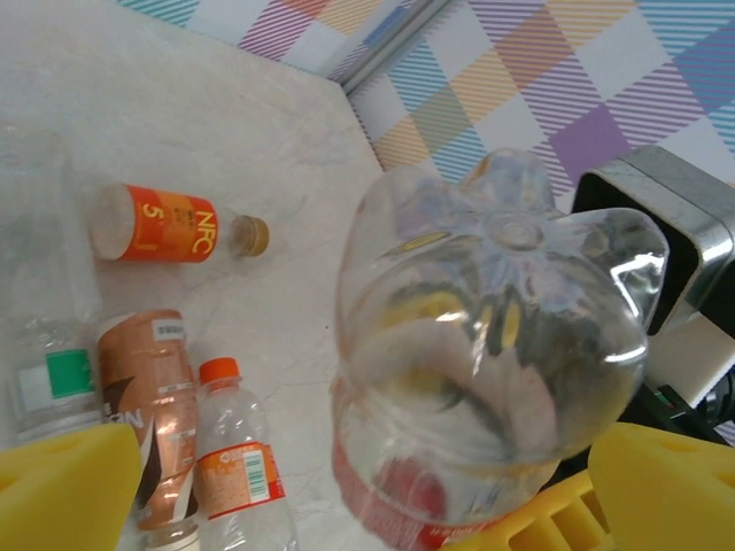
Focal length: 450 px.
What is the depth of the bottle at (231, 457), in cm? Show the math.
Actual span ≈ 5.0 cm
Edge pixels: (198, 462), (271, 452)
Span in pixels = √((271 - 198)² + (462 - 452)²) = 74 px
Depth = focal length · actual span / span in pixels = 450 · 5.0 / 74 = 30.4 cm
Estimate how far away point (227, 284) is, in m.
0.44
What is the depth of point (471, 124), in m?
0.75
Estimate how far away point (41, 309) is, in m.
0.27
